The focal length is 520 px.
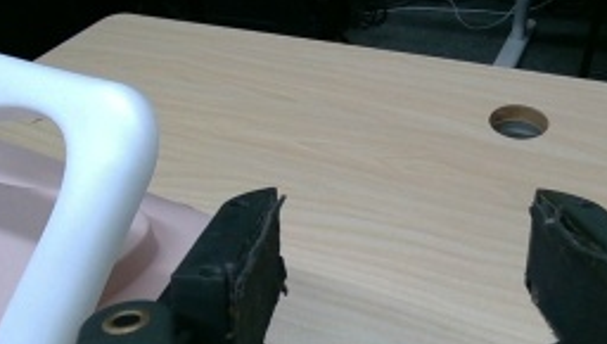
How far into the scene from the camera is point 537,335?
0.281 metres

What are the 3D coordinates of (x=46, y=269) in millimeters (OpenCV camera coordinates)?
(-61, 23, 129)

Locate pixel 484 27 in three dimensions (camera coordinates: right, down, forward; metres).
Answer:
(0.638, -0.507, 1.769)

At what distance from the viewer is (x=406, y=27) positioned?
1.846 m

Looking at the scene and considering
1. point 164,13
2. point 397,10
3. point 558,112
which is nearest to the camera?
point 558,112

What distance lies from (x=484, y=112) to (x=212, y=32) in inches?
13.68

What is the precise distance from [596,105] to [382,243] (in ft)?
0.789

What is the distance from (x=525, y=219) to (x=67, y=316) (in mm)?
309

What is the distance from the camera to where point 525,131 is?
427 mm

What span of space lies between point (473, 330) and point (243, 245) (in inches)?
9.93

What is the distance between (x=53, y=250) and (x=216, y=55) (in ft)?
1.578

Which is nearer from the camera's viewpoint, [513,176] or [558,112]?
[513,176]

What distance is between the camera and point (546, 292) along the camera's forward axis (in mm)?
87

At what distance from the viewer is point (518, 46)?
62.18 inches

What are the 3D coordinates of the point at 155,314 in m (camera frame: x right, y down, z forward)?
(-0.019, 0.018, 0.068)

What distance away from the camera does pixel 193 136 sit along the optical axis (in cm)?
47.9

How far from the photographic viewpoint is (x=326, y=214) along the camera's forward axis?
38.1cm

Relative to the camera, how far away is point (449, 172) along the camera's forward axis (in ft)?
1.293

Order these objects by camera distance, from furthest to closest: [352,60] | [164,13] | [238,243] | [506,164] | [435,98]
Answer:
1. [164,13]
2. [352,60]
3. [435,98]
4. [506,164]
5. [238,243]

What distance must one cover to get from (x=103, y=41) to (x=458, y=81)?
0.428 metres

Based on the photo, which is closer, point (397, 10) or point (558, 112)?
point (558, 112)

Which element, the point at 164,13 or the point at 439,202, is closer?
the point at 439,202

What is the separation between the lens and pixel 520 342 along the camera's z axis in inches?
11.03
